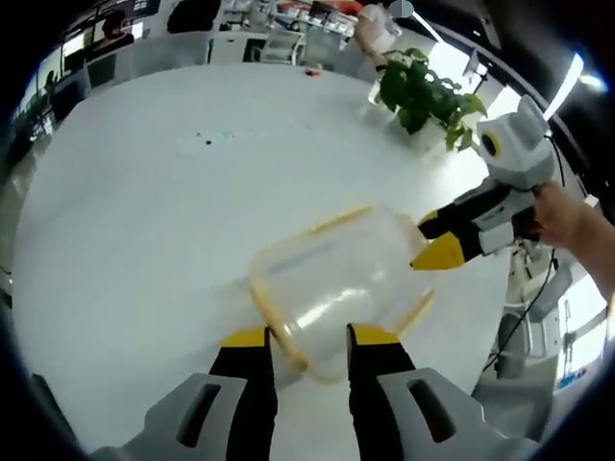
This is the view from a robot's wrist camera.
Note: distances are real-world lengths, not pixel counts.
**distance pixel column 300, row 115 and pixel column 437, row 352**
roughly 53 centimetres

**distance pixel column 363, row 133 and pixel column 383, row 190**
roughly 21 centimetres

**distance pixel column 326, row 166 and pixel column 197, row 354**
roughly 33 centimetres

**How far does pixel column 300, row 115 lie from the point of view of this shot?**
roughly 42 centimetres

